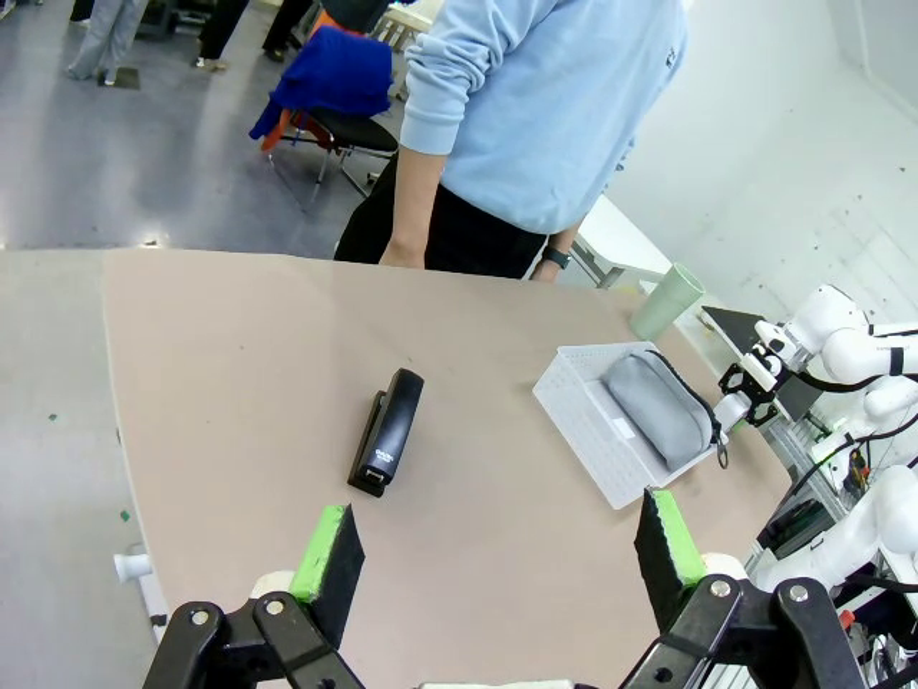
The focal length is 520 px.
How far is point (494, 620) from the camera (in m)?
0.403
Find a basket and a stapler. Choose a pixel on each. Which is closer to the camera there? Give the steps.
Basket: at (583, 416), depth ≈ 62.0 cm
Stapler: at (387, 431), depth ≈ 44.0 cm
Depths: 44.0 < 62.0
Answer: stapler
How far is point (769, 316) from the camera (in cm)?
283.8
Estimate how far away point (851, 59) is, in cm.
219.4
